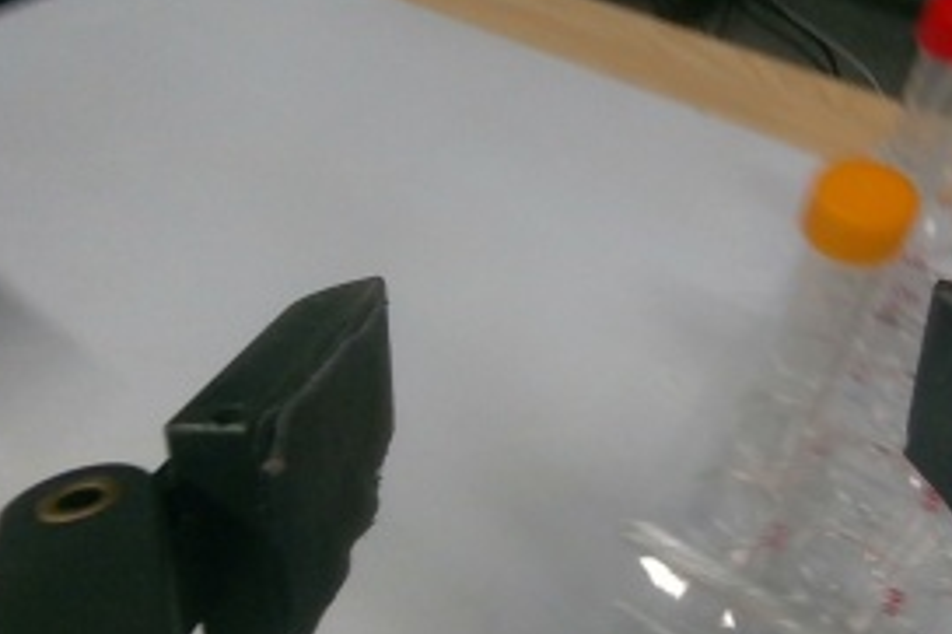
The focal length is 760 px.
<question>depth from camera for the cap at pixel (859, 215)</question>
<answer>14.5 cm</answer>
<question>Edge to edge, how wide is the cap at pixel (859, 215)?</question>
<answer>1.9 cm</answer>
